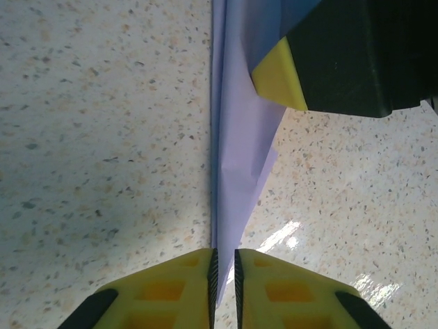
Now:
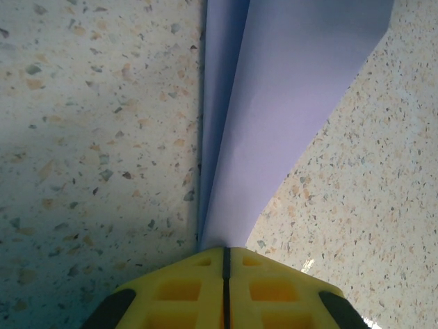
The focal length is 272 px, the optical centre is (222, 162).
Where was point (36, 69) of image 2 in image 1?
[154, 81]
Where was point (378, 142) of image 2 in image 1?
[376, 136]
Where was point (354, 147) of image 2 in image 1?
[352, 137]
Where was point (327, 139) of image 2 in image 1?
[327, 129]
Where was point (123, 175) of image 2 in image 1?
[190, 137]
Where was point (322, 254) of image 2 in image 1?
[320, 211]
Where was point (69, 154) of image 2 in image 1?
[165, 123]
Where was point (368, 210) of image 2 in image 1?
[364, 187]
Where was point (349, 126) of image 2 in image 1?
[347, 122]
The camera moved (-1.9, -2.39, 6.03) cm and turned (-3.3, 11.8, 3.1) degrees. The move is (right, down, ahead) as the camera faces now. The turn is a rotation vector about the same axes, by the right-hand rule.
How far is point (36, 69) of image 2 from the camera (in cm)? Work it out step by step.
Match in image 1: (154, 81)
Lens distortion: small
Without the rotation = (154, 81) rotated by (3.3, -11.8, -3.1) degrees = (83, 62)
Shift in x = 83 - 36 = 47 px
Pixels from centre = 83 - 222 = -139 px
Depth = (focal length · move right - pixels from centre · move ahead) / shift = (272 · (-1.9) - (-139) · 6.03) / 47 = (-516.8 - (-838.17)) / 47 = 321.37 / 47 = 6.8 cm
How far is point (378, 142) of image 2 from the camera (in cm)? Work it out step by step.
Match in image 1: (376, 136)
Lens distortion: small
Without the rotation = (376, 136) rotated by (3.3, -11.8, -3.1) degrees = (308, 117)
Shift in x = 308 - 378 = -70 px
Pixels from centre = 308 - 222 = 86 px
Depth = (focal length · move right - pixels from centre · move ahead) / shift = (272 · (-1.9) - 86 · 6.03) / (-70) = (-516.8 - 518.58) / (-70) = -1035.38 / (-70) = 14.8 cm
